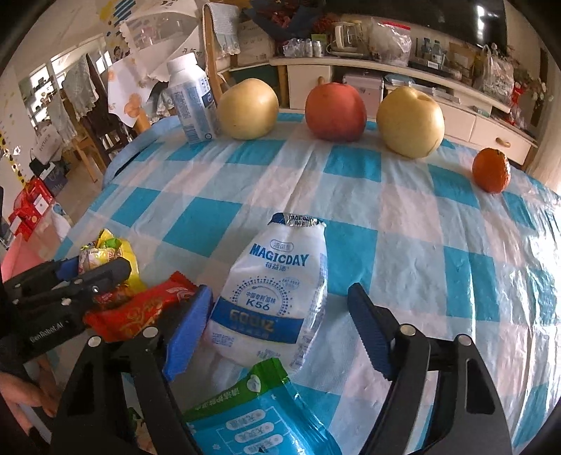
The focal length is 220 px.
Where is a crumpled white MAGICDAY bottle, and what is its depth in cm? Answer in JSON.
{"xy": [277, 293], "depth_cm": 10.4}
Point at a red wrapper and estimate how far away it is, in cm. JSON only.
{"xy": [137, 312], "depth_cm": 9.7}
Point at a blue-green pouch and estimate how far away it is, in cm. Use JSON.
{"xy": [259, 416], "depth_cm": 6.4}
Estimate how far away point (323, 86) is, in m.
0.197
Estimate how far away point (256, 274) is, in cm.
11.2
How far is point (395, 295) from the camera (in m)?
0.115
